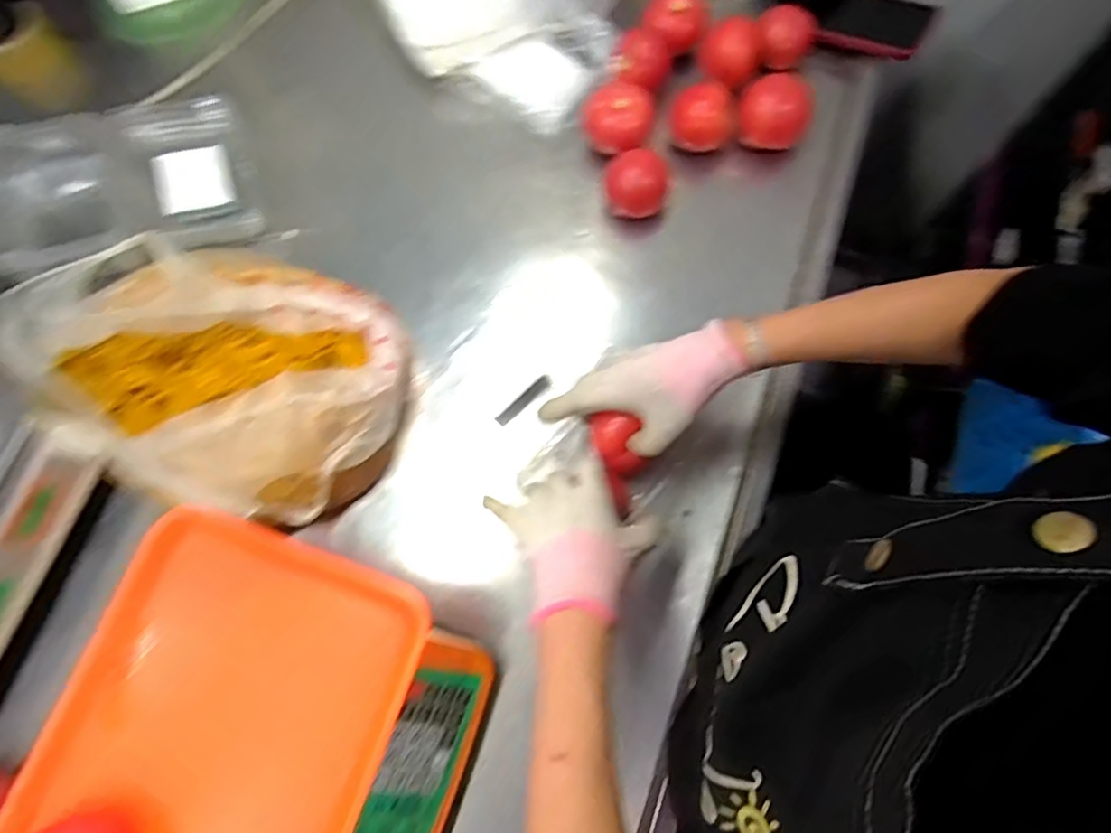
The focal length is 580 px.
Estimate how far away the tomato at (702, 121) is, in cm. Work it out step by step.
Opposite edges: (702, 81), (702, 153)
True size ≈ 8.0 cm
Size in the image = 153 - 81 = 72 px
Depth = focal length × true size / size in the image = 580 × 8.0 / 72 = 64.4 cm
